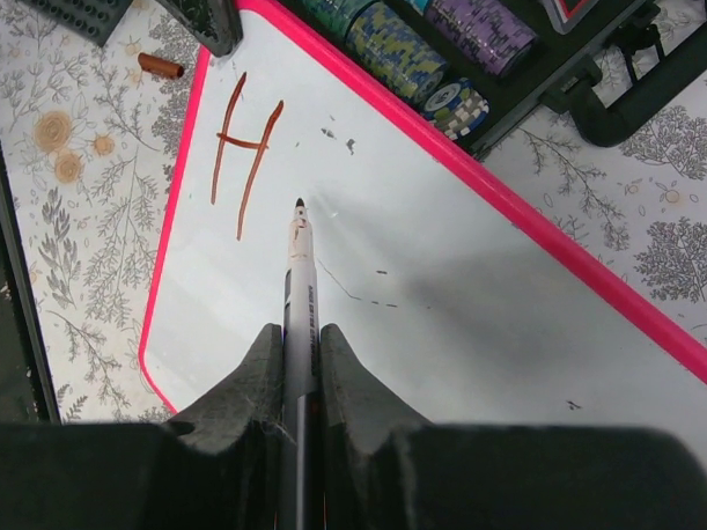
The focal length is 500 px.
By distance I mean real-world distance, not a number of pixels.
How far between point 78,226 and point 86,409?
0.158 metres

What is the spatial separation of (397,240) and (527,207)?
45 mm

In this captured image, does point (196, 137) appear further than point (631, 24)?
No

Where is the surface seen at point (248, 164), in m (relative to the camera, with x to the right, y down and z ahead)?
(-0.044, -0.042, 0.206)

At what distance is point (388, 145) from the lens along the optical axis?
0.163 meters

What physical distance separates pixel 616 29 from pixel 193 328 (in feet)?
1.122

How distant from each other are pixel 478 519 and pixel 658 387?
13.9 centimetres

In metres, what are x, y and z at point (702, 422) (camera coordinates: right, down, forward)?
(0.094, 0.043, 0.143)

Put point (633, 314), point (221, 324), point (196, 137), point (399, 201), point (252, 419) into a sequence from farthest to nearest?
point (221, 324)
point (196, 137)
point (399, 201)
point (633, 314)
point (252, 419)

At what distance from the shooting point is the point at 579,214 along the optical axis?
38.0 centimetres

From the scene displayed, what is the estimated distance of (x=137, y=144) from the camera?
1.391 feet

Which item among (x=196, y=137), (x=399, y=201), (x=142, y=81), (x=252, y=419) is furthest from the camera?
(x=142, y=81)

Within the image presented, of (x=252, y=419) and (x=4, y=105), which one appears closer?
(x=252, y=419)

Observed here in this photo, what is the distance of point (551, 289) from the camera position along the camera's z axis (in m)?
0.152

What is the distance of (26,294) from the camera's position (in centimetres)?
42.0

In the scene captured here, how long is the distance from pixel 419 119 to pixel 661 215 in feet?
0.970

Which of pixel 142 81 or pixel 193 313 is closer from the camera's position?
pixel 193 313

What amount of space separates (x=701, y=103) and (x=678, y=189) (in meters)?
0.066

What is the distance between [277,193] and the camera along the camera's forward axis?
20.3 centimetres

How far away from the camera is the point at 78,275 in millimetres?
412

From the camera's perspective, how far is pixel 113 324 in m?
0.402

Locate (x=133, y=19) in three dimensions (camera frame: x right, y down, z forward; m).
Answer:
(-0.203, -0.227, 0.443)

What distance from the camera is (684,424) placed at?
146 mm
